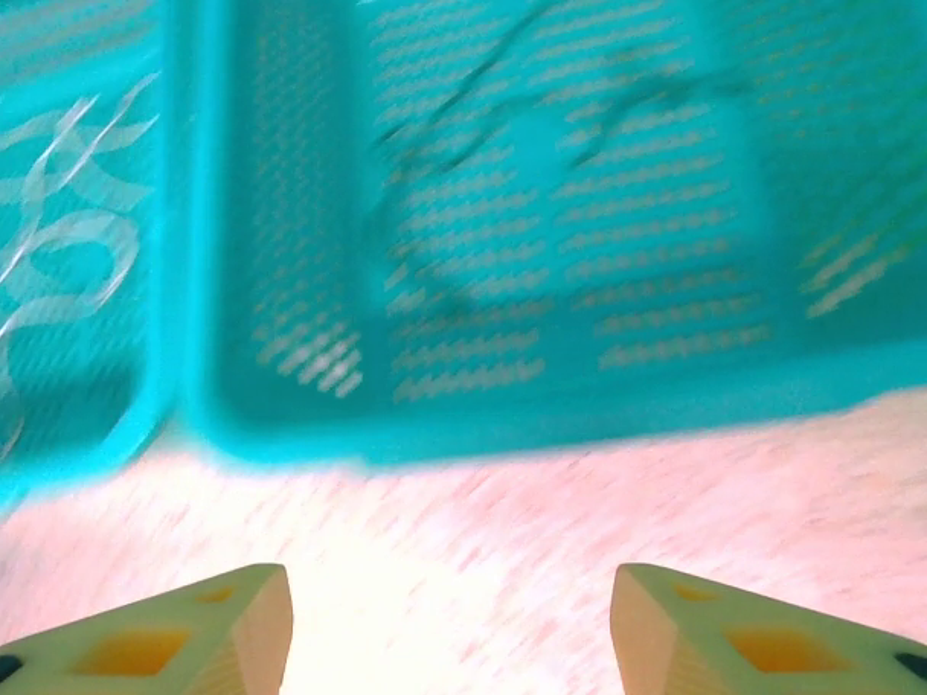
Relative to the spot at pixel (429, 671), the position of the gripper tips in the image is higher.
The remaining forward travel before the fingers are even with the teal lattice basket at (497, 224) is 23.8 centimeters.
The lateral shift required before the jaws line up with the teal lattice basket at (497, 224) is 2.6 centimeters to the right.
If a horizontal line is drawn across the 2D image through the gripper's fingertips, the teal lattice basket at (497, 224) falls above it.
